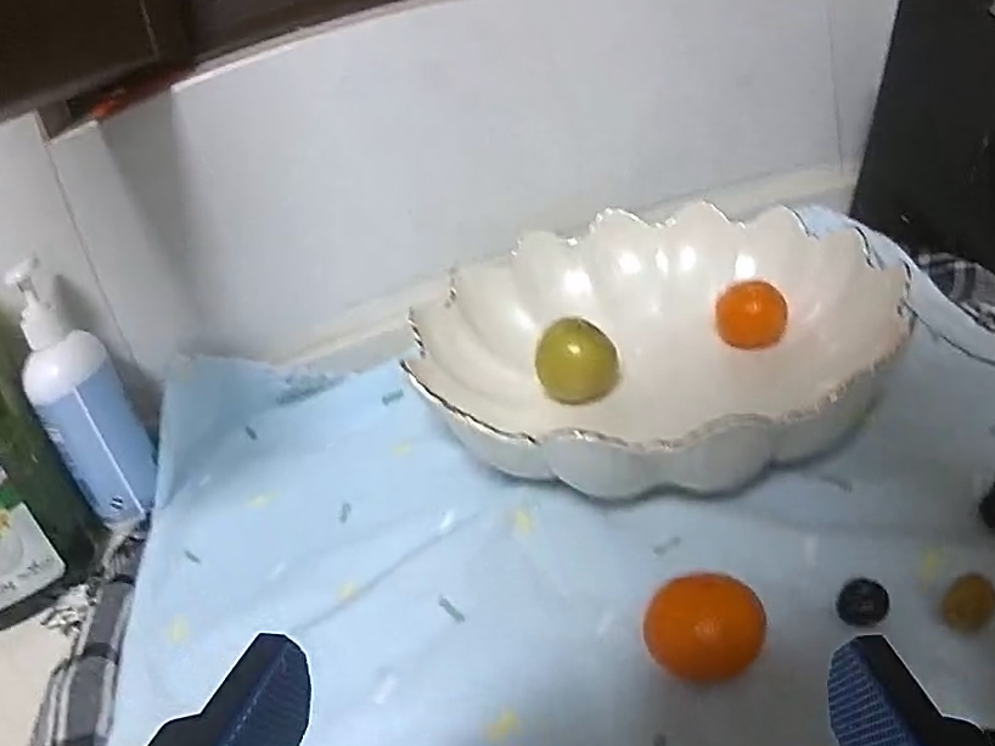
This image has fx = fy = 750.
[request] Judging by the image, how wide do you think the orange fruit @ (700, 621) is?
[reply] About 4.5 centimetres.
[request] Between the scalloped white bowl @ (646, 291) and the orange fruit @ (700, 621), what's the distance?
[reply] About 30.0 centimetres.
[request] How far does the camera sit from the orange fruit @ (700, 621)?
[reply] About 26.1 centimetres.
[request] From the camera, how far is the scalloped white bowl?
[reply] About 50.9 centimetres.
